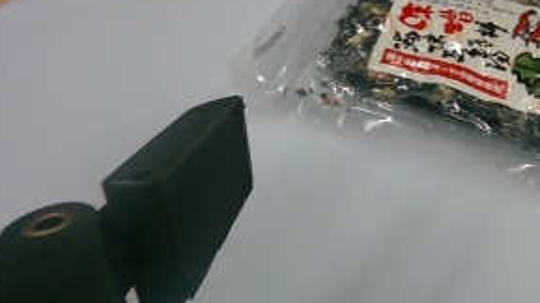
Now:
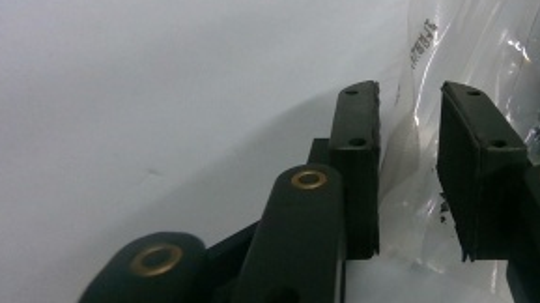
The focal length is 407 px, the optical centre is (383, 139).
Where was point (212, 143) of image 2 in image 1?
[199, 93]
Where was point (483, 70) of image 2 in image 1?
[308, 40]
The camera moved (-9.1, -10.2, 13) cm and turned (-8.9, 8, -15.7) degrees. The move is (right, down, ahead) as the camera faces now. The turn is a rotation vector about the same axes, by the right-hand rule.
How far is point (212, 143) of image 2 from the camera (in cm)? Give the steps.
Same point in image 1: (199, 93)
Lens distortion: small
Without the rotation = (199, 93) rotated by (8.9, -8, 15.7) degrees = (148, -41)
Parallax in y = -41 - 143 = -184 px
Pixels from centre = -41 - 139 = -180 px
Depth = (focal length * move down - pixels from centre * move ahead) / parallax = (407 * (-10.2) - (-180) * 13) / (-184) = (-4151.4 - (-2340)) / (-184) = -1811.4 / (-184) = 9.8 cm
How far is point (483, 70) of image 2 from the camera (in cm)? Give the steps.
Same point in image 1: (308, 40)
Lens distortion: small
Without the rotation = (308, 40) rotated by (8.9, -8, 15.7) degrees = (284, -61)
Parallax in x = 284 - 483 = -199 px
Pixels from centre = 284 - 383 = -99 px
Depth = (focal length * move right - pixels from centre * move ahead) / parallax = (407 * (-9.1) - (-99) * 13) / (-199) = (-3703.7 - (-1287)) / (-199) = -2416.7 / (-199) = 12.1 cm
